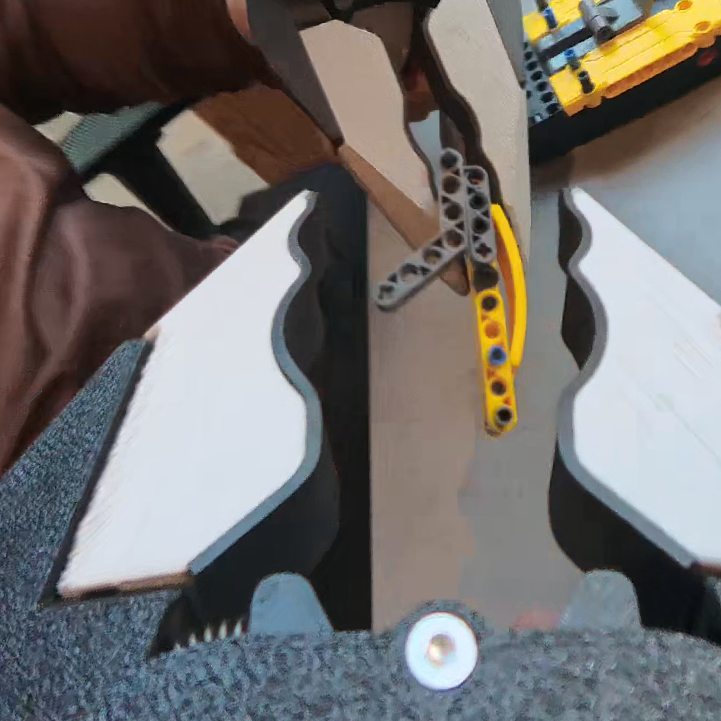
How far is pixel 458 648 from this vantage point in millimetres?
56

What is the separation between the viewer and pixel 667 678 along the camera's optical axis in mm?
52

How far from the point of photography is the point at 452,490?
236 mm

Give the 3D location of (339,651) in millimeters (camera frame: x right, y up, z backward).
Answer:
(-1, -23, -57)

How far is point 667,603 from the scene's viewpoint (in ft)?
0.218

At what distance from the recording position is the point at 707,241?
0.687ft

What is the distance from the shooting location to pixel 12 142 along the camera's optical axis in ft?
1.269

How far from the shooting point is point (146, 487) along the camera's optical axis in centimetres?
7.7

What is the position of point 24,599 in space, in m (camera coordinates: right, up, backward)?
(-0.031, -0.022, -0.069)

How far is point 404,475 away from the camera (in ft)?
0.819

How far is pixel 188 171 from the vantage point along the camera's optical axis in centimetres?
183.2
